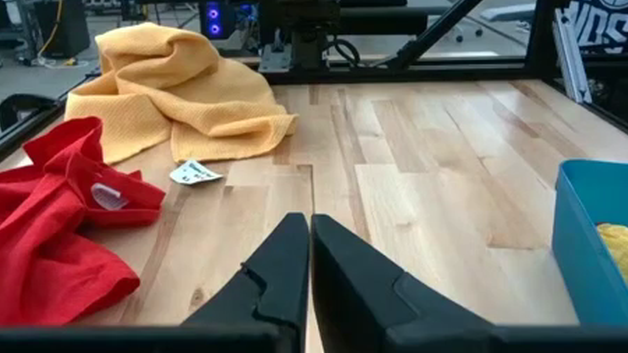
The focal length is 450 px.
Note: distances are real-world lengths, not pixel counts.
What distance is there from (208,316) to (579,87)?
0.727 metres

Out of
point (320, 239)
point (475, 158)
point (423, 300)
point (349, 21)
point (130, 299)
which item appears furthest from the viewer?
point (349, 21)

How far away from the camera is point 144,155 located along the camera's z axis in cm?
50.5

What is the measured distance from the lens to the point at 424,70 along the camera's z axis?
72.8 cm

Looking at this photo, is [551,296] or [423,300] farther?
[551,296]

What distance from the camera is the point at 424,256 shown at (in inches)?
14.06

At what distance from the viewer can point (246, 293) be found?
6.7 cm

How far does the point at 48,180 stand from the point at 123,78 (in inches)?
10.60

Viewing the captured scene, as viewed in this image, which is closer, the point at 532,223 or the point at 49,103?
the point at 532,223

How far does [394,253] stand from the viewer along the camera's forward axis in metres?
0.360

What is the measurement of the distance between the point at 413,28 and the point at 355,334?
38.58 inches

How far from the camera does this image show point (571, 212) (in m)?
0.323

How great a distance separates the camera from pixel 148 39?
0.578m

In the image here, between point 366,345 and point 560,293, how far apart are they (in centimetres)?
31.2

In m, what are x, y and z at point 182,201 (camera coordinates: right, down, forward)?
(-0.125, 0.024, 0.419)

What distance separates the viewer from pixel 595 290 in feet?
0.928

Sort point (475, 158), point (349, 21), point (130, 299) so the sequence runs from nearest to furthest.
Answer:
point (130, 299)
point (475, 158)
point (349, 21)

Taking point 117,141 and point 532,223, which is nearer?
point 532,223

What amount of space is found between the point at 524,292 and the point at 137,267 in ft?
0.911

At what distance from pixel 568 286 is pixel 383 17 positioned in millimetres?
743

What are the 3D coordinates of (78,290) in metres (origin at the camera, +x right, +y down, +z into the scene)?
(-0.159, 0.078, 0.294)

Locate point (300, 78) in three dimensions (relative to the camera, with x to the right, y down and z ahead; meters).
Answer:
(-0.023, -0.158, 0.725)

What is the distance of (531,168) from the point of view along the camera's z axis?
19.07 inches
